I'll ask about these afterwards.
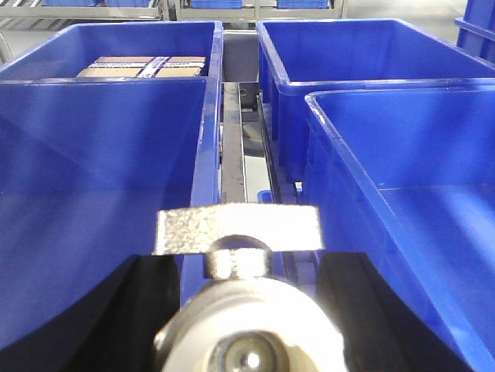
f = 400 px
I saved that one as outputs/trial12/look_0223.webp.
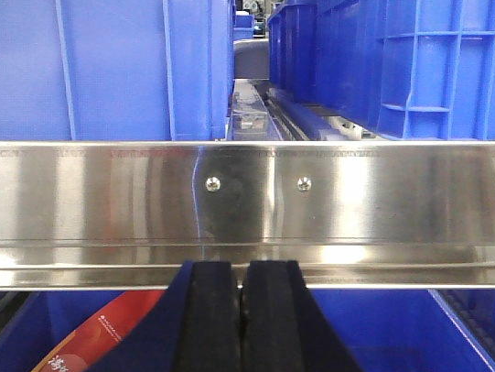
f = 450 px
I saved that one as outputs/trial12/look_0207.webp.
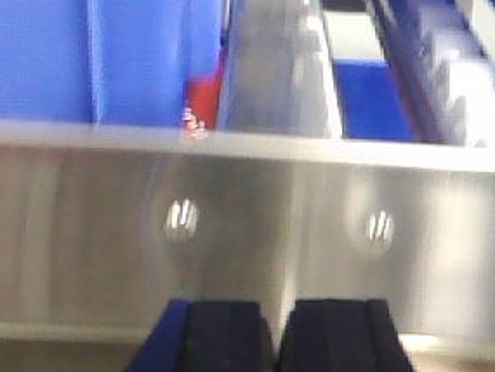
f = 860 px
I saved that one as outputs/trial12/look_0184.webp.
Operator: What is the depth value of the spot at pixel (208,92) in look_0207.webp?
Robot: about 29.5 cm
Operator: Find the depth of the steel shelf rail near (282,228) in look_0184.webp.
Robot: about 25.4 cm
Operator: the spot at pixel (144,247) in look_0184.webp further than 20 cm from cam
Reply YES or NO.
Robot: YES
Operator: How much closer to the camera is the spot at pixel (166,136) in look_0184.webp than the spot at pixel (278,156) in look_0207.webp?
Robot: 4.0 cm
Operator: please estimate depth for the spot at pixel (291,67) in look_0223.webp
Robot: about 91.0 cm
